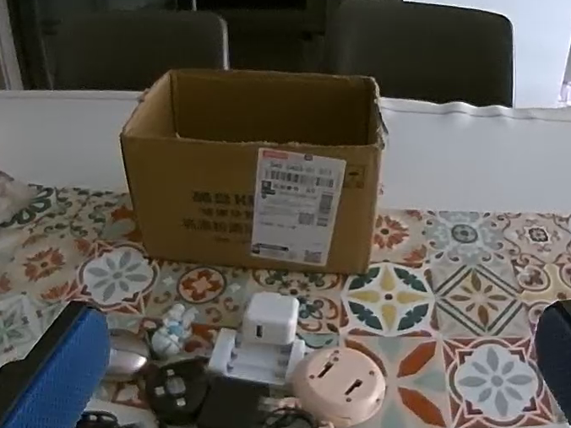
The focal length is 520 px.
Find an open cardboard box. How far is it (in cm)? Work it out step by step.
Location: (256, 167)
Opposite edges: (122, 160), (380, 177)
Size in pixels = sqrt((380 - 122)^2 + (177 - 160)^2) = 259 px
True size ≈ 23.1 cm
Depth = focal length * true size / size in pixels = 520 * 23.1 / 259 = 46.4 cm
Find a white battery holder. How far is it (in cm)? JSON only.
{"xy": [249, 359], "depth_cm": 42.0}
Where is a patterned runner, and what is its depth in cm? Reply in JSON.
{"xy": [484, 336], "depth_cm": 44.7}
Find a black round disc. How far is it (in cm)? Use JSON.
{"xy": [176, 391], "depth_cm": 36.3}
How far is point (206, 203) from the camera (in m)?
0.471
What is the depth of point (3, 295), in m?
0.461
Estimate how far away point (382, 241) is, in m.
0.564
